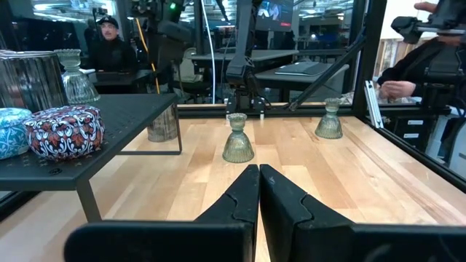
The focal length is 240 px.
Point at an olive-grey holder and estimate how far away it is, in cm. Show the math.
Pixel: (238, 139)
Opposite edges: (238, 113), (238, 162)
Span in the image = 162 − 113 = 49 px
Real span ≈ 10.4 cm
Distance from the camera = focal length × real span ÷ span in the image = 240 × 10.4 ÷ 49 = 50.9 cm
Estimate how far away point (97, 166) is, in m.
0.22
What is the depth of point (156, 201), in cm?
38.6
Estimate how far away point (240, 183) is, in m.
0.08
